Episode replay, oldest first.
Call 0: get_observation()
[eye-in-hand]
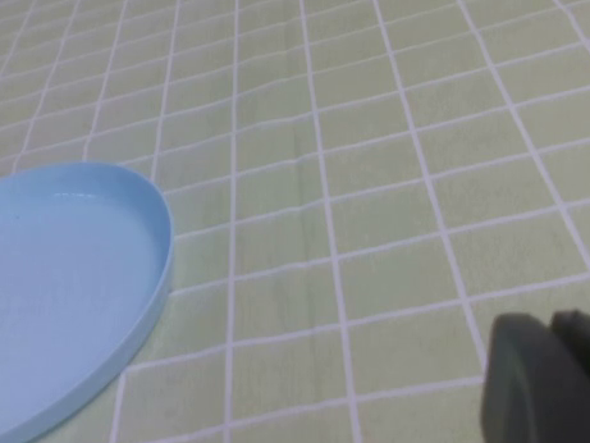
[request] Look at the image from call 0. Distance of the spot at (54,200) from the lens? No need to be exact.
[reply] The spot at (54,200) has a depth from the camera of 433 mm.
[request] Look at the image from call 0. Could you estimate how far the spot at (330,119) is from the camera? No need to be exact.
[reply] The depth of the spot at (330,119) is 428 mm.
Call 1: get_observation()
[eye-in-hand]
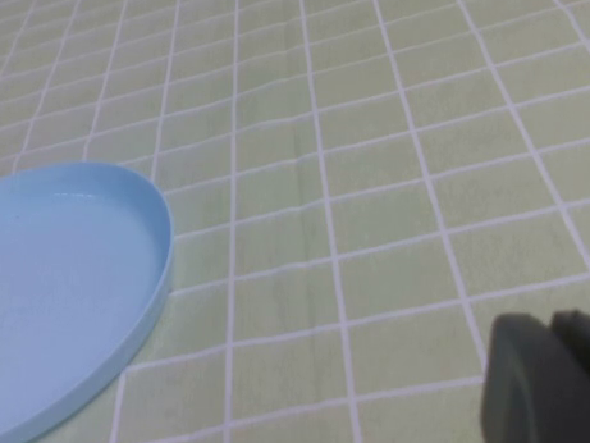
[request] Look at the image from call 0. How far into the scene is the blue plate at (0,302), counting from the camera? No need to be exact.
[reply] Relative to the camera, the blue plate at (0,302) sits at a depth of 382 mm.
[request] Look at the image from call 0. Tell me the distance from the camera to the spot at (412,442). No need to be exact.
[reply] The spot at (412,442) has a depth from the camera of 271 mm.
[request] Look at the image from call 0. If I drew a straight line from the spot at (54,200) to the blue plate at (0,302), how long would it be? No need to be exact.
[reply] The distance of the spot at (54,200) from the blue plate at (0,302) is about 74 mm.
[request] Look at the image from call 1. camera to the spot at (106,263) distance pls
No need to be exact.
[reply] The spot at (106,263) sits 382 mm from the camera.
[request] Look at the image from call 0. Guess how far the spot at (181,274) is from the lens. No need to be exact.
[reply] The distance between the lens and the spot at (181,274) is 364 mm.
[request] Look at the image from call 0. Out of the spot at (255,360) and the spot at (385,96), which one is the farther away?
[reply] Measured from the camera, the farther of the spot at (255,360) and the spot at (385,96) is the spot at (385,96).
